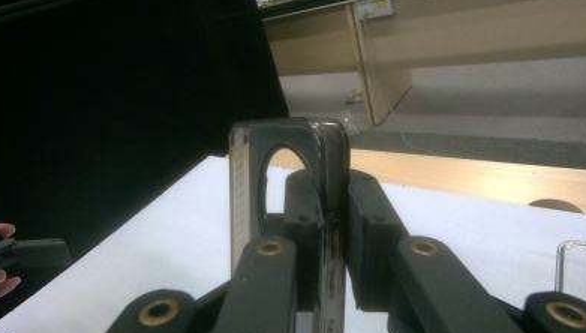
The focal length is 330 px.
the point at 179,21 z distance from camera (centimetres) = 137.1
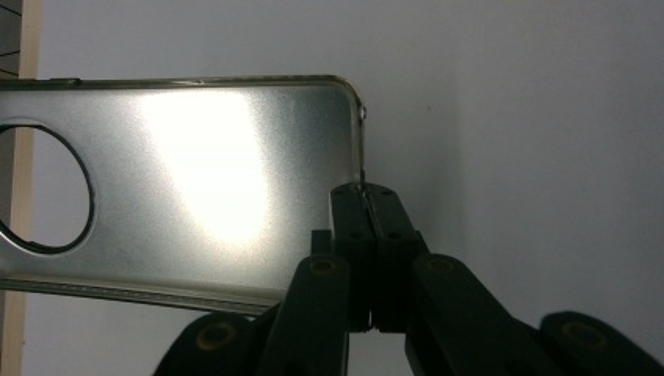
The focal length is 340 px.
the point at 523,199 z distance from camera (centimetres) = 13.2
